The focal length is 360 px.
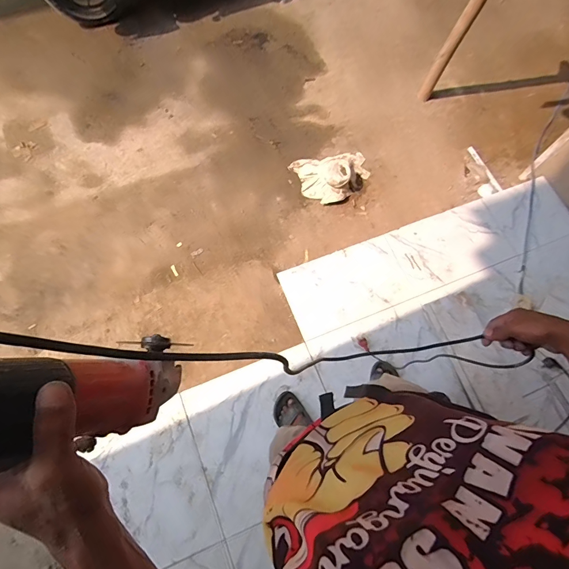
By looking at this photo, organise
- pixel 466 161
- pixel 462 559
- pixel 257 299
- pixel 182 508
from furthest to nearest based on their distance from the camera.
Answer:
1. pixel 466 161
2. pixel 257 299
3. pixel 182 508
4. pixel 462 559

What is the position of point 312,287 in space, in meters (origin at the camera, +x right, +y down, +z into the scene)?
(0.115, 0.011, 1.469)

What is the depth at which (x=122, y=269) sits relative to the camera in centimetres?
173.8

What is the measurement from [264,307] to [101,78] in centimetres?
177.5

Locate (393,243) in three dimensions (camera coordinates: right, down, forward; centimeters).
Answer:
(47.1, -17.9, 155.1)

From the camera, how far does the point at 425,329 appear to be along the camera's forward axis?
1432mm

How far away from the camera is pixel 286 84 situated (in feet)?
6.82

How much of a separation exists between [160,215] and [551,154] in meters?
1.93

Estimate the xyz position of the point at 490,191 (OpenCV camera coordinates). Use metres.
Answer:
(1.110, -0.500, 1.922)

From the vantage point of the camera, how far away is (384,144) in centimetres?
200.1

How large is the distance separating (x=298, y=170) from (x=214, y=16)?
1.18 meters

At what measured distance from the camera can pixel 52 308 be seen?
1.67m

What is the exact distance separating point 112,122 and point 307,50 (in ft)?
4.05

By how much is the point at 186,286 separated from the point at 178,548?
1.00 metres

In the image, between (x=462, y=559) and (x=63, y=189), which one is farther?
(x=63, y=189)

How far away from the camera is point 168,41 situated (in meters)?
2.21

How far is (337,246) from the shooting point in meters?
1.84

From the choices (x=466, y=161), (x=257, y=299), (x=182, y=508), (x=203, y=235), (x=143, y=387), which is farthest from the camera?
(x=466, y=161)

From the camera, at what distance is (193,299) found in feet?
5.29

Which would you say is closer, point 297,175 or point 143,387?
point 143,387

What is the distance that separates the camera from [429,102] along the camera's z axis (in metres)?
2.11

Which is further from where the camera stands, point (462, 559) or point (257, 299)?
point (257, 299)

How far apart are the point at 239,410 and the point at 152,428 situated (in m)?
0.31
